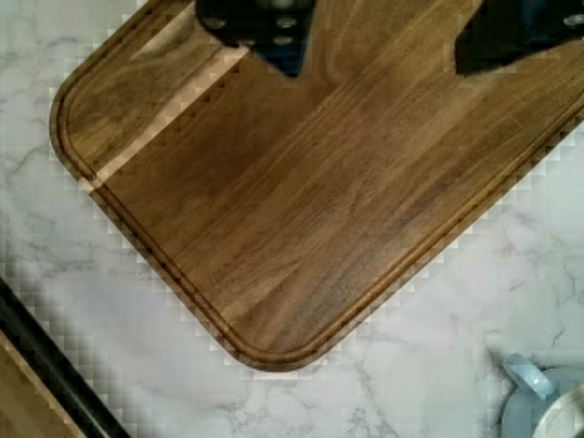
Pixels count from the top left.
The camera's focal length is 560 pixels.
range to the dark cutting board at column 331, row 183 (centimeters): 45.1
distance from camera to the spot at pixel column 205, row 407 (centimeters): 45.3
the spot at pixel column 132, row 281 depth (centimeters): 46.4
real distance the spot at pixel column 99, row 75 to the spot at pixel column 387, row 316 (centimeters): 31.1
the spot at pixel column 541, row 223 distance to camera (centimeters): 45.5
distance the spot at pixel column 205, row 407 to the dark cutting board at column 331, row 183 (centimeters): 20.7
